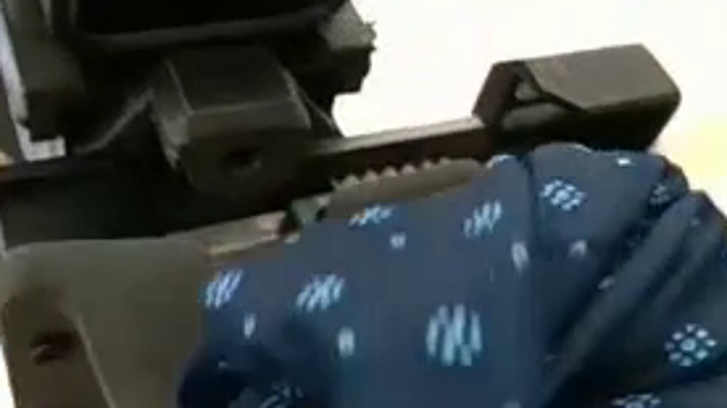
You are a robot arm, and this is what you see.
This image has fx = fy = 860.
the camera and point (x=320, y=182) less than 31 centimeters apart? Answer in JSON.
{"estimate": true}
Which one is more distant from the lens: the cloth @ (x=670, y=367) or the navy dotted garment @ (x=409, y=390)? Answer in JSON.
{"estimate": "cloth"}
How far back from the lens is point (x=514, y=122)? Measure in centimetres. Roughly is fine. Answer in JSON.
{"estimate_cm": 16}
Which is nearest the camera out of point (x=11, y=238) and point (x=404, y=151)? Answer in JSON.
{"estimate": "point (x=11, y=238)"}
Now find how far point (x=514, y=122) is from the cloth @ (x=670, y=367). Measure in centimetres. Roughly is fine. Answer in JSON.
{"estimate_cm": 6}
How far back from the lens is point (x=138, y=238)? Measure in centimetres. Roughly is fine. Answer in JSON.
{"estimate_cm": 13}
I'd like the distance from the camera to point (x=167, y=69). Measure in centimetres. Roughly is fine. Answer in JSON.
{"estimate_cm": 13}
